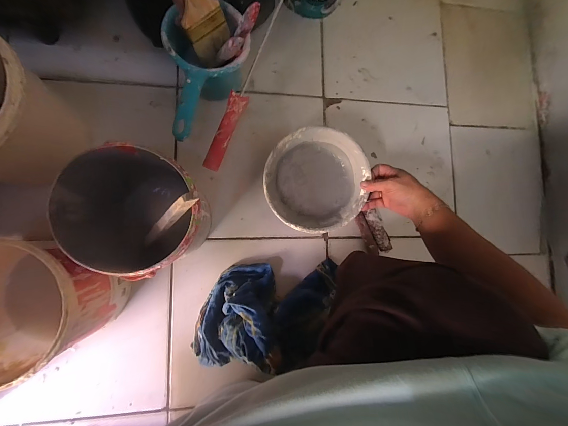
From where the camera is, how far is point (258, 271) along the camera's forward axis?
52.8 cm

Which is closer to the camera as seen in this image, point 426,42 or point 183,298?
point 183,298

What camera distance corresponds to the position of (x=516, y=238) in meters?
0.63

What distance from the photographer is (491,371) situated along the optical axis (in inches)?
7.44

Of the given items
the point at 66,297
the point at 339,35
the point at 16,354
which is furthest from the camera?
the point at 339,35

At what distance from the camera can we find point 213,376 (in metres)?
0.50

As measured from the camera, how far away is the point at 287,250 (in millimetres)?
554

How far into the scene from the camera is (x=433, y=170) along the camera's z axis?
61.3 cm

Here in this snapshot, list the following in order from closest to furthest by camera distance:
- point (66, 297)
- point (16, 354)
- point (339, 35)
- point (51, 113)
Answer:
point (66, 297)
point (16, 354)
point (51, 113)
point (339, 35)

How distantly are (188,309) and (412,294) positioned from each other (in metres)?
0.42

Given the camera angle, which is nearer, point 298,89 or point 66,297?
point 66,297

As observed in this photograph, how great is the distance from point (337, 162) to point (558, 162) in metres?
0.55

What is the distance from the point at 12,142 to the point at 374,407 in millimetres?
660

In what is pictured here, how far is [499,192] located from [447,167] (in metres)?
0.16

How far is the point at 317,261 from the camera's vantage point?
1.835 ft

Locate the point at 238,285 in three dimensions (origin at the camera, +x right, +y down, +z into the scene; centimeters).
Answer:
(-9.2, 14.6, 51.7)

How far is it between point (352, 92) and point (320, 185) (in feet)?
0.80

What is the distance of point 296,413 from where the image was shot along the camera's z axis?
7.44 inches

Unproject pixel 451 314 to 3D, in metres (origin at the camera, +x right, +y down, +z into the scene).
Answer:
(0.152, 0.091, 0.232)

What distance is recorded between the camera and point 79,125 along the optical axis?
0.50 m

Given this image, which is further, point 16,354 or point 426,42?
point 426,42

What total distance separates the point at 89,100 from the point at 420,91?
2.329 feet

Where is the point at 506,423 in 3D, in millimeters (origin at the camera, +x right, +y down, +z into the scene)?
(150, 142, 174)
